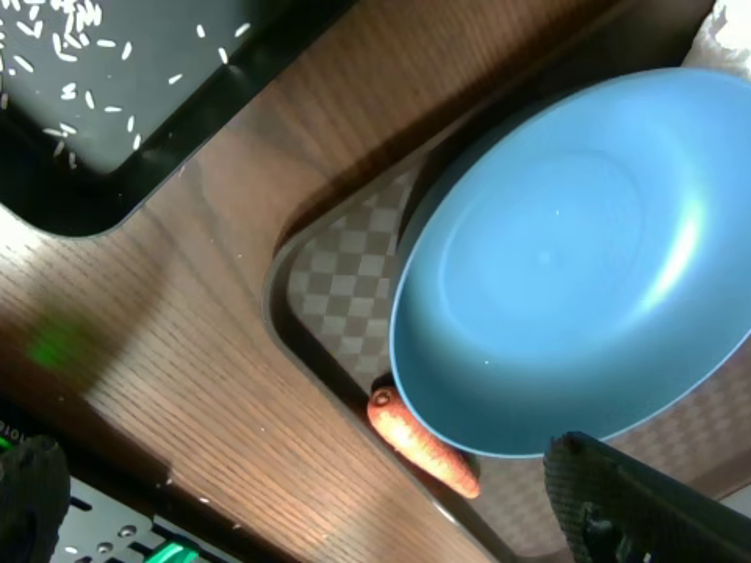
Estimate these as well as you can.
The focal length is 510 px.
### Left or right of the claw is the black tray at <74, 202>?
Left, as far as I can tell.

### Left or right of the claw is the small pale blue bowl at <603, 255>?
Right, as far as I can tell.

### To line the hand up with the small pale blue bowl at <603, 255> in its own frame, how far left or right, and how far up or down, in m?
Shift 0.163 m right and 0.034 m down.

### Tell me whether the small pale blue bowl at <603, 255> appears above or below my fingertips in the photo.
In the photo, the small pale blue bowl at <603, 255> is above the fingertips.

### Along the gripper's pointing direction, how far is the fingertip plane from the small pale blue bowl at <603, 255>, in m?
Close to 0.181 m.

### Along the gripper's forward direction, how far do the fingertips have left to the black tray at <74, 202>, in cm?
12.1 cm.

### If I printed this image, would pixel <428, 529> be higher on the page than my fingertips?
No.

